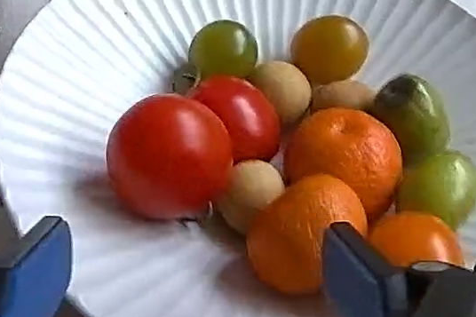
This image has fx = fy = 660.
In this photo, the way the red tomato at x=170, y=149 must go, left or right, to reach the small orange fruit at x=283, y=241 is right.
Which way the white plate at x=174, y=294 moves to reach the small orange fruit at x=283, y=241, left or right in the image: right.
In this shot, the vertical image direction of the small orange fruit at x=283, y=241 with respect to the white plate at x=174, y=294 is up.
